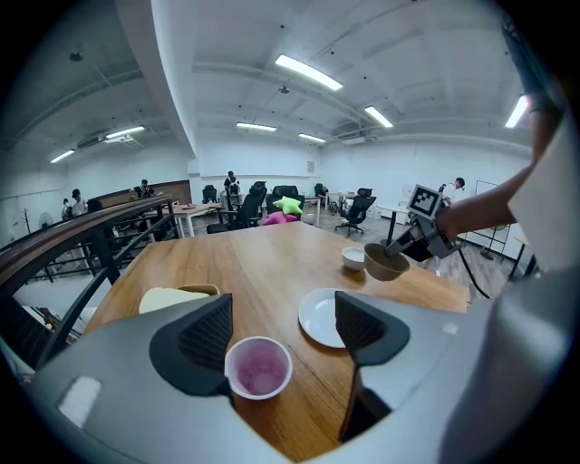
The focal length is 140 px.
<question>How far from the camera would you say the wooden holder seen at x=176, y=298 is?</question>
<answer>20.6 centimeters.</answer>
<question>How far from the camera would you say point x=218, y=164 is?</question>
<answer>454.9 centimeters.</answer>
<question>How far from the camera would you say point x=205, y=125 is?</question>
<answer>364.3 centimeters.</answer>
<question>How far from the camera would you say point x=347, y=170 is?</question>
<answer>533.7 centimeters.</answer>
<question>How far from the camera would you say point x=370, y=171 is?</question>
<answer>454.6 centimeters.</answer>
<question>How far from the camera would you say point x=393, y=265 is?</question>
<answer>28.4 centimeters.</answer>
